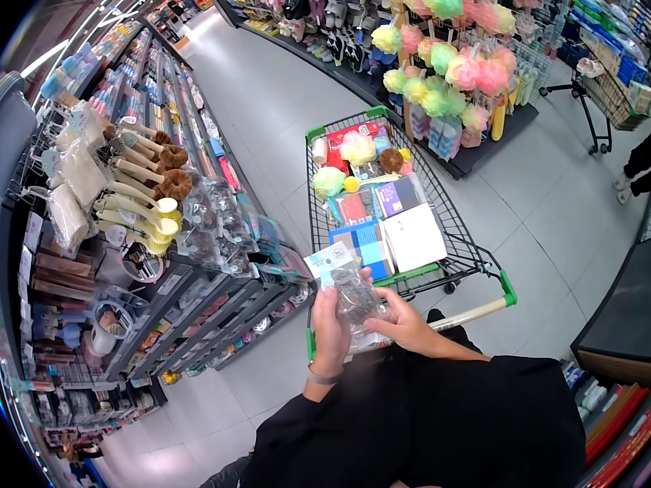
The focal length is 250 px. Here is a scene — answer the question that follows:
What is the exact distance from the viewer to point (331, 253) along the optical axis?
0.352 meters

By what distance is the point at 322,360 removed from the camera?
0.365m

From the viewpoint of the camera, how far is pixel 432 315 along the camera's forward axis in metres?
0.648

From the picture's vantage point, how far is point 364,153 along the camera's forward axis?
87.8 cm

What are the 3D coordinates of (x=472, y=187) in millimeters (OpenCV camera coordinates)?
(1030, -398, 1512)

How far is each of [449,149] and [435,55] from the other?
2.156 ft

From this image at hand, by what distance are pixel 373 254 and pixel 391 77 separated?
0.876m

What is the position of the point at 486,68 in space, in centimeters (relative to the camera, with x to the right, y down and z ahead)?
(55.5, -63.3, 58.8)

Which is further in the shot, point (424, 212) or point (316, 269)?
point (424, 212)

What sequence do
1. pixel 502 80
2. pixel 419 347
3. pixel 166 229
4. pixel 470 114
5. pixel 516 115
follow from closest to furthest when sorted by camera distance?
pixel 419 347 → pixel 166 229 → pixel 502 80 → pixel 470 114 → pixel 516 115

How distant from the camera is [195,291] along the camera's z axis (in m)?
0.815

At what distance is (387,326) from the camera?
340 millimetres

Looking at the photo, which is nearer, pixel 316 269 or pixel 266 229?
pixel 316 269

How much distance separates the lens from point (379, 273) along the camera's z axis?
31.79 inches

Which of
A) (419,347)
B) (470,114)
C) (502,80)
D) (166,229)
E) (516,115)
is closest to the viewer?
(419,347)

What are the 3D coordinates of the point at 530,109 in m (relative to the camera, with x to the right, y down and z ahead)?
(1.821, -1.236, 1.438)

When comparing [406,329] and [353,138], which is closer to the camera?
[406,329]

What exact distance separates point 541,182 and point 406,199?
4.911ft

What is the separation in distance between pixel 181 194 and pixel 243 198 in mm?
1260

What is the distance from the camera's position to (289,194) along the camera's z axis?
2.011 metres

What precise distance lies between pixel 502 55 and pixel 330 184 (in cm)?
87.3

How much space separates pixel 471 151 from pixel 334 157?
1.079 meters

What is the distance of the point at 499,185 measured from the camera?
4.746 feet
